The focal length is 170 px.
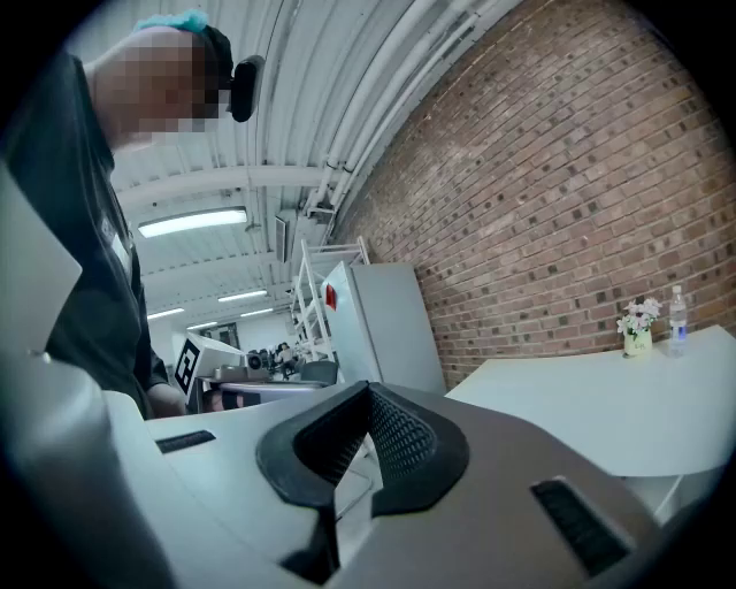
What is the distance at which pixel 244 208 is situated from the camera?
1282mm

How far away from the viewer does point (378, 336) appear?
0.804m

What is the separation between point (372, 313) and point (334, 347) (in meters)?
0.458

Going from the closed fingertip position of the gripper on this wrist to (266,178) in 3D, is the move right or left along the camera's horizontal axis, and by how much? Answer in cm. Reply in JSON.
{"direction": "left", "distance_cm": 87.3}

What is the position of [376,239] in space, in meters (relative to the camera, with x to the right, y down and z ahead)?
(0.067, -0.439, 1.401)

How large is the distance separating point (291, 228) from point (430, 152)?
1699mm

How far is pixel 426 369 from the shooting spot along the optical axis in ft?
2.993

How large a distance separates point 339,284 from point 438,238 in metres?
0.589

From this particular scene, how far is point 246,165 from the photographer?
110.5 cm

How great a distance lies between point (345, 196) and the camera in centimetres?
166.6

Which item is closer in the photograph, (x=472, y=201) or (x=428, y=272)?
(x=472, y=201)

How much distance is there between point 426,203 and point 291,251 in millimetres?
2099

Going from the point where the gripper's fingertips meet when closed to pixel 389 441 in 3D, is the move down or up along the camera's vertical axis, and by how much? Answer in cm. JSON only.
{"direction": "down", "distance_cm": 2.9}

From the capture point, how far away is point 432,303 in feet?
3.322

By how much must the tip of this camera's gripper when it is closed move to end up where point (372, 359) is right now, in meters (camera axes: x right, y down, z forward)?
(0.023, 0.246, 0.653)

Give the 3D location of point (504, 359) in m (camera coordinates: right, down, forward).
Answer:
(0.634, 0.310, 0.667)

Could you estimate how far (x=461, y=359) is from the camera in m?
0.881

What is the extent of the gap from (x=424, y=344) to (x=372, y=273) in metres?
0.503

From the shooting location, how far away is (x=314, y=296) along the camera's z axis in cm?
118.2

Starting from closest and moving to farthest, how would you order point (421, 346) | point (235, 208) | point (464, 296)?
point (464, 296) → point (421, 346) → point (235, 208)

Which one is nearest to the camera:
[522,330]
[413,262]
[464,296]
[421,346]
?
[522,330]

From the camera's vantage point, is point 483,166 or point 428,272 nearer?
point 483,166

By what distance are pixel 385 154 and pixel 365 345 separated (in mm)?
1340

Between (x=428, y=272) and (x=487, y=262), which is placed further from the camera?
(x=428, y=272)

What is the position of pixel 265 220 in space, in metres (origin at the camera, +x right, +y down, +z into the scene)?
(-1.340, -0.947, 1.983)

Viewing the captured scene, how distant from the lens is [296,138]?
1107mm

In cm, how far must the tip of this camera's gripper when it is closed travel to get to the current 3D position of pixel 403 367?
81.7
